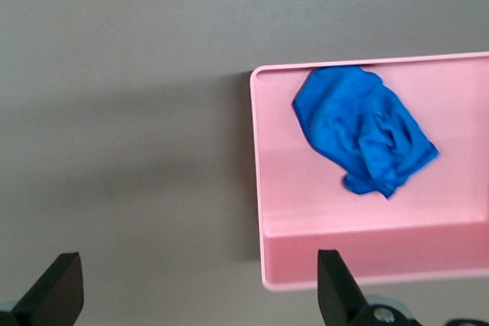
Prompt: With the gripper camera view in mind, would the cloth at (362, 130) be narrower than 2.4 inches?
Response: No

Prompt: The pink bin at (390, 253) needs to end up where the cloth at (362, 130) is; how far left/right, up/down and forward/back should it go by the camera's axes? [inches]
Response: left: 1.5, up: 5.8 and back: 0.4

